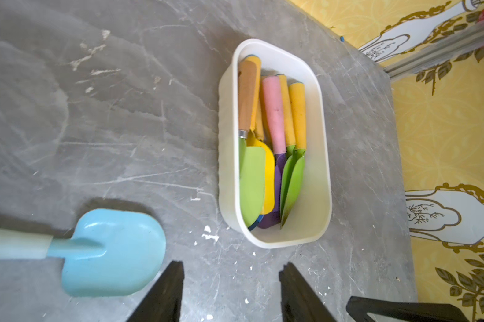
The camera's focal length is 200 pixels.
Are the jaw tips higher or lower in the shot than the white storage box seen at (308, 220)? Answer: lower
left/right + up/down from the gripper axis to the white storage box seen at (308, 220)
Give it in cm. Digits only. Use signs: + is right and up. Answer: [12.0, -12.3]
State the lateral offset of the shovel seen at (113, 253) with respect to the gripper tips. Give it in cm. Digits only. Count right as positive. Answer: -11.5
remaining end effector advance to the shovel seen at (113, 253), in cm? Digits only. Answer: 8.1
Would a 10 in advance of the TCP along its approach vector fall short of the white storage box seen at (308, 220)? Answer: nope
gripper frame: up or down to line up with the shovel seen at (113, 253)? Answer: down
